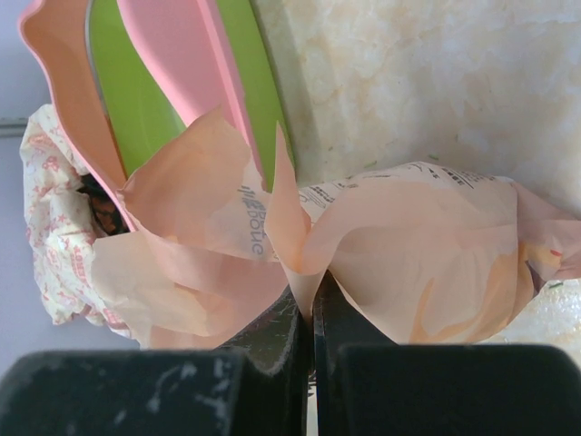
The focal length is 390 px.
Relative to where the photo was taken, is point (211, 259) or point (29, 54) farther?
point (29, 54)

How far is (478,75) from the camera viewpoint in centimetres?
27.9

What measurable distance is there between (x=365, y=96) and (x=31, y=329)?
81.6cm

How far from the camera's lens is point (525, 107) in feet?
0.86

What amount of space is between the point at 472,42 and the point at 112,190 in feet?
1.46

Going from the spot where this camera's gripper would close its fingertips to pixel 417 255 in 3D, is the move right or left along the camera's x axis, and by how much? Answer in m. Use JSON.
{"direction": "right", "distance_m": 0.045}

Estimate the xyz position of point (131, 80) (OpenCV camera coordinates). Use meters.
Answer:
(-0.224, -0.195, 0.576)

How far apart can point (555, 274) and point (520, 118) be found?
0.11m

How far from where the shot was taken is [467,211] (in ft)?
0.65

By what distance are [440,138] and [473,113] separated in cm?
3.2

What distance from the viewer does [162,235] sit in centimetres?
19.3

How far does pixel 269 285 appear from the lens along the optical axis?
18.4 cm

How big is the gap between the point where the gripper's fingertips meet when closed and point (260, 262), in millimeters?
46

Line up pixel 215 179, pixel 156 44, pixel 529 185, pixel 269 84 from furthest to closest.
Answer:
pixel 269 84, pixel 156 44, pixel 529 185, pixel 215 179

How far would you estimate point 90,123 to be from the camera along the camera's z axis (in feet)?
1.75

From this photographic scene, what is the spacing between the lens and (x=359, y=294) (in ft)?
0.47

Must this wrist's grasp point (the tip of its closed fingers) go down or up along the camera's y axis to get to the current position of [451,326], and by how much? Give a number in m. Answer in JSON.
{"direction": "down", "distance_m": 0.030}

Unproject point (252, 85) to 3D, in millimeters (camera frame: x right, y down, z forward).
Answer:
(-37, -132, 396)

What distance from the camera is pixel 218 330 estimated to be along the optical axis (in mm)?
182

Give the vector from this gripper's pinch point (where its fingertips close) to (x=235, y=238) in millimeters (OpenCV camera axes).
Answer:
(-36, -12, 45)

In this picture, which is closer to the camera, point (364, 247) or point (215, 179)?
point (364, 247)

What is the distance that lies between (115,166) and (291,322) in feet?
1.70

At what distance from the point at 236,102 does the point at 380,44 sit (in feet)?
0.45

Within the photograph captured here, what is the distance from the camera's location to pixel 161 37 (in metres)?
0.34

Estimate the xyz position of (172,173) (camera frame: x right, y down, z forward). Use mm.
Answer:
(-61, -23, 210)

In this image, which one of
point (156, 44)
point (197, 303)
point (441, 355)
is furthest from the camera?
point (156, 44)

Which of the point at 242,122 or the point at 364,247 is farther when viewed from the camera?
the point at 242,122
